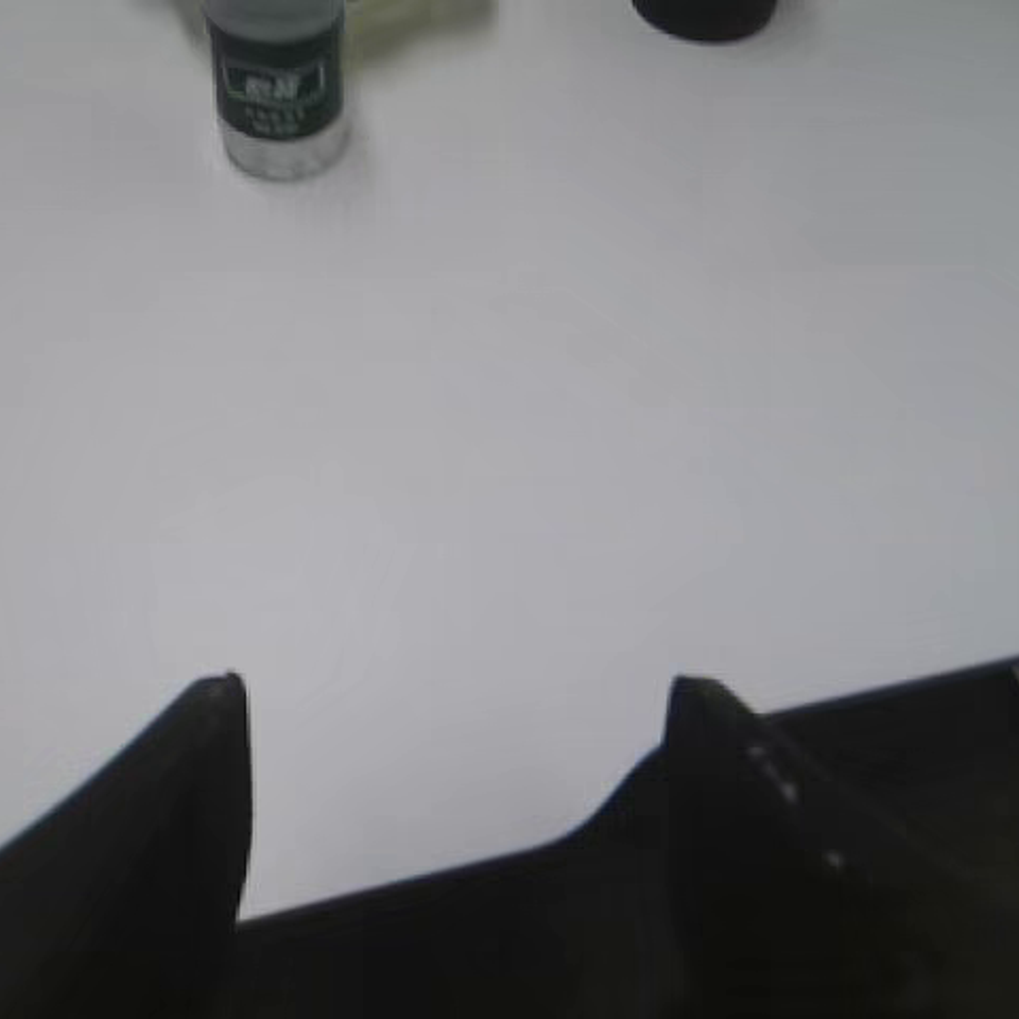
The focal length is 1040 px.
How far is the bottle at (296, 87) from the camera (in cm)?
44.9
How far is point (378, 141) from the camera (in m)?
0.501
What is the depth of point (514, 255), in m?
0.466
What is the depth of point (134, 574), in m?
0.373
